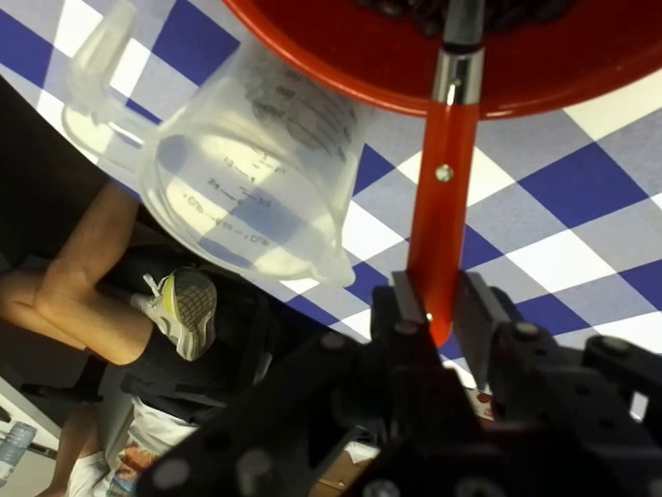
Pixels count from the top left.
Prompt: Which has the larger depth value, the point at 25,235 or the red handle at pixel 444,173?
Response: The point at 25,235

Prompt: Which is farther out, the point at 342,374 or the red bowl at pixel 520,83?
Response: The red bowl at pixel 520,83

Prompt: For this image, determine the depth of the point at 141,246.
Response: 121.5 cm

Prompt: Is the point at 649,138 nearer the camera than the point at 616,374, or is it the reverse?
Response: The point at 616,374

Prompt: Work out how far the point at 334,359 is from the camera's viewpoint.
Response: 11.2 cm

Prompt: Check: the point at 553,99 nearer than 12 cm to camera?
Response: No

